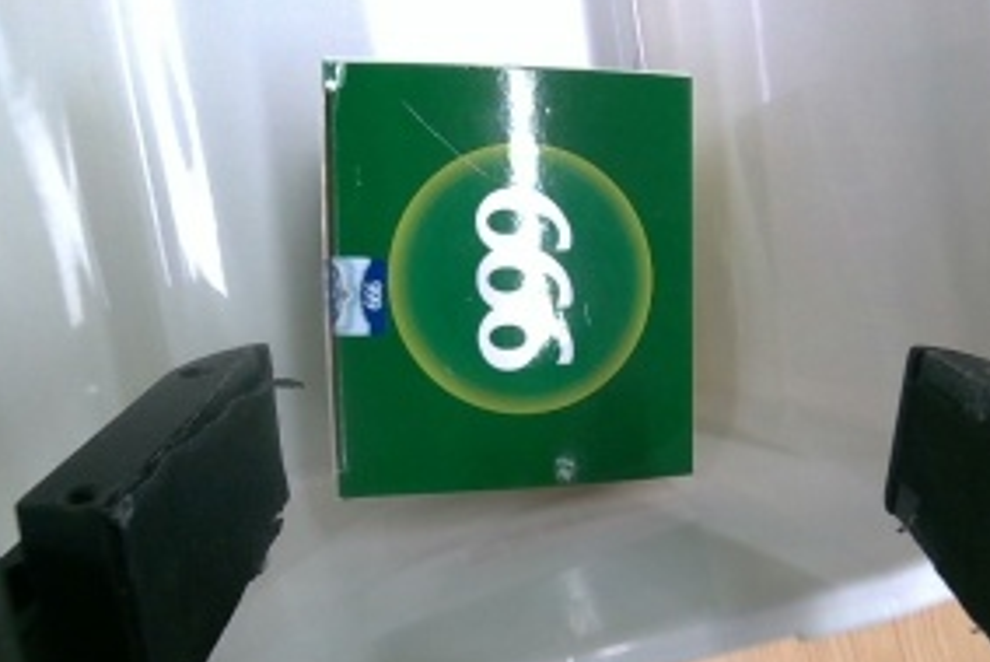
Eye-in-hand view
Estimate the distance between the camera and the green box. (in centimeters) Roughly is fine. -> About 15 centimeters
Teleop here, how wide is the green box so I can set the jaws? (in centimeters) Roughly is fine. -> About 7 centimeters
